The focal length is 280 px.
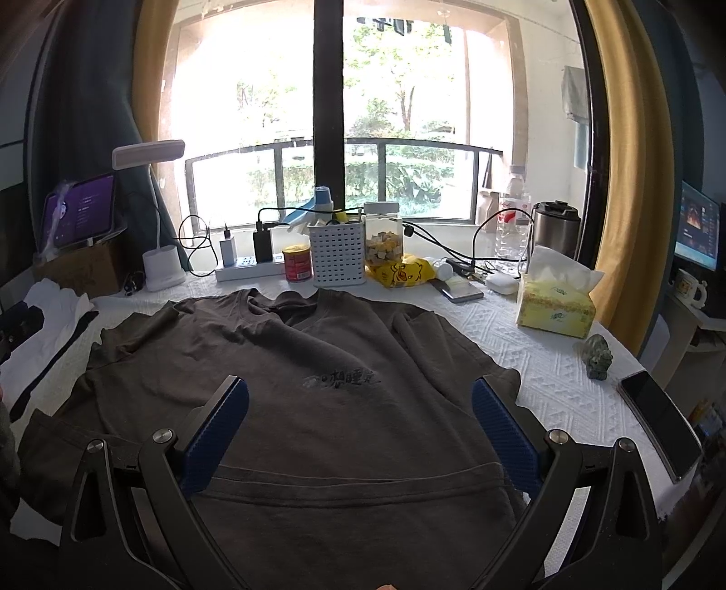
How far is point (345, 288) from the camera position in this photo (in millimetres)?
506

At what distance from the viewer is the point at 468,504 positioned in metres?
0.150

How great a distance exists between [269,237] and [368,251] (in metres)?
0.216

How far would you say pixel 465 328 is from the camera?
0.368 m

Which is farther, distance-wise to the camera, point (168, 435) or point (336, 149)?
point (336, 149)

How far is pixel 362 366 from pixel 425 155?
205.4cm

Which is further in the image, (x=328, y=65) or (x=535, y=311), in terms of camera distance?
(x=328, y=65)

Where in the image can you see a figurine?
[598, 356]

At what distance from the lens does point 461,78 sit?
1866 millimetres

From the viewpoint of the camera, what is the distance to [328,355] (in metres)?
0.303

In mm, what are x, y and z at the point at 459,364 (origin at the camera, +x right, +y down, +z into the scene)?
(110, 76, 291)

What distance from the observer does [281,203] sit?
6.566 feet

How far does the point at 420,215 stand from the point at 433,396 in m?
2.097

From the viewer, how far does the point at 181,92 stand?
143.7 cm

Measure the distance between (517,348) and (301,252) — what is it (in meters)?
0.402

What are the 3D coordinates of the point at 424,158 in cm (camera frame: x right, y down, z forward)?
(49.9, -106.1, 192.6)

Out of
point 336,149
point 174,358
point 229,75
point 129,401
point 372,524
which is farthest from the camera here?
point 229,75

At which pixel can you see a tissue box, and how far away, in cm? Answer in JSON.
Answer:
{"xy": [556, 304], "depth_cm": 31.4}

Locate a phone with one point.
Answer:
[657,422]

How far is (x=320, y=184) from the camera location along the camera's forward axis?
58.3 centimetres
